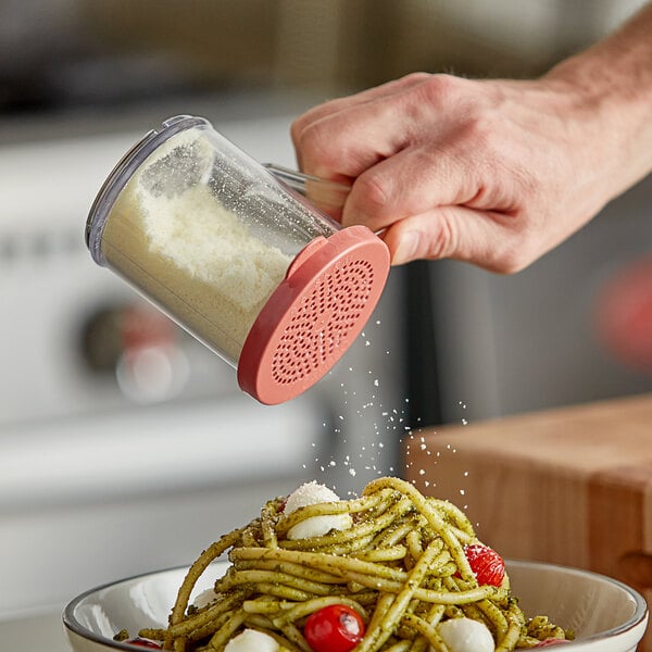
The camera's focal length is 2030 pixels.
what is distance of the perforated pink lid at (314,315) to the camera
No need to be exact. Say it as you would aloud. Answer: seventy-five centimetres
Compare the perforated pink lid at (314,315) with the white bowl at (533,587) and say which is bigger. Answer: the white bowl
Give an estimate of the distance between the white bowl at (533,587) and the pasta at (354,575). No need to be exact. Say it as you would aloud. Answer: ten centimetres
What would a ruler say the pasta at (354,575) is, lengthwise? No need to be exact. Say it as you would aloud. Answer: fourteen centimetres
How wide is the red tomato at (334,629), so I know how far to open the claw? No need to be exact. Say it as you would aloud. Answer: two centimetres
